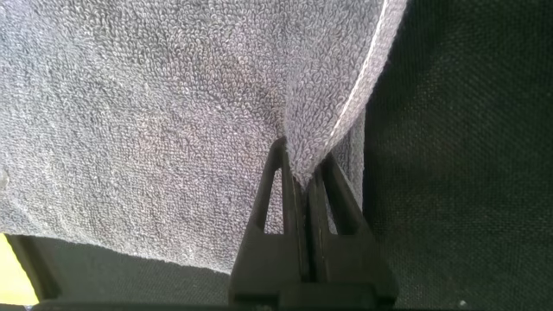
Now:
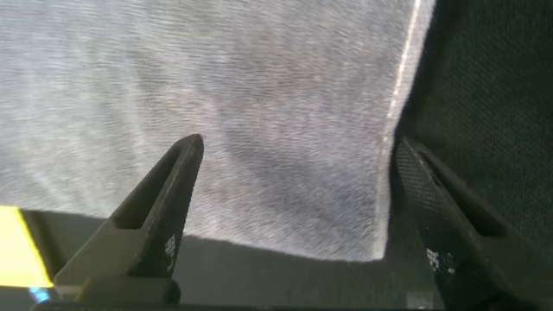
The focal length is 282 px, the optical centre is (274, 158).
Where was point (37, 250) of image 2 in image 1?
[25, 272]
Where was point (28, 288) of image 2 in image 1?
[23, 306]
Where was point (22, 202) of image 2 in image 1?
[6, 227]
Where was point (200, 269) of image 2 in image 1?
[184, 294]
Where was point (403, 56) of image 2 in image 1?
moved
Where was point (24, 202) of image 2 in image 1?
[8, 227]
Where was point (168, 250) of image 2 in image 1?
on the gripper
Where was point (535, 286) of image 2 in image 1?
on the gripper
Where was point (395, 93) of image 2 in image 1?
moved
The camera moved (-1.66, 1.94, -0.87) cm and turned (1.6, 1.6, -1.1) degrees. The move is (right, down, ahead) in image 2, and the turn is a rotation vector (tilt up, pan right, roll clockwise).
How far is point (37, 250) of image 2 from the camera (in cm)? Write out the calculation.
Same point in image 1: (25, 272)
Lens distortion: small
With the camera's turn undone = (25, 272) rotated by (-1.6, -1.6, 1.1) degrees = (5, 279)
Shift in x = 5 − 37 = -32 px
Pixels from centre = 5 − 274 = -269 px
Depth = (focal length × move right − pixels from centre × move ahead) ÷ shift = (282 × (-1.66) − (-269) × (-0.87)) ÷ (-32) = (-468.12 − 234.03) ÷ (-32) = -702.15 ÷ (-32) = 21.9 cm
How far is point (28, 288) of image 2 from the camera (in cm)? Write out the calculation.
Same point in image 1: (23, 306)
Lens distortion: small
With the camera's turn undone = (23, 306) rotated by (-1.6, -1.6, 1.1) degrees = (1, 315)
Shift in x = 1 − 28 = -27 px
Pixels from centre = 1 − 274 = -273 px
Depth = (focal length × move right − pixels from centre × move ahead) ÷ shift = (282 × (-1.66) − (-273) × (-0.87)) ÷ (-27) = (-468.12 − 237.51) ÷ (-27) = -705.63 ÷ (-27) = 26.1 cm
